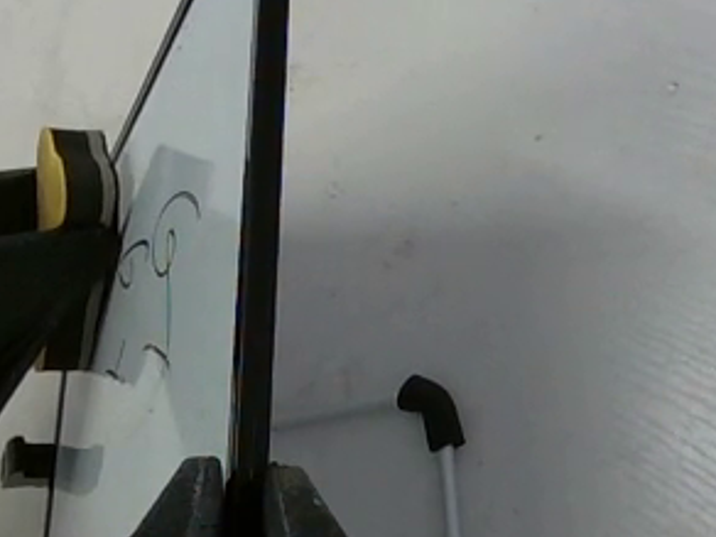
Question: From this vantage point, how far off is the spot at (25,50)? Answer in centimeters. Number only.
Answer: 44.3

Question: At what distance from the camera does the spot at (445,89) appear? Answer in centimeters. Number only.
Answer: 32.5

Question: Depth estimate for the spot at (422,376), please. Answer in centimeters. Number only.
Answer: 29.6

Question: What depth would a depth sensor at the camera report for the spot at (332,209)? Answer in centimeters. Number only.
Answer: 33.2

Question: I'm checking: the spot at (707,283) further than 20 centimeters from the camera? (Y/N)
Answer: Y

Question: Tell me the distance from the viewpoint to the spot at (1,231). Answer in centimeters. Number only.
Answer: 28.6

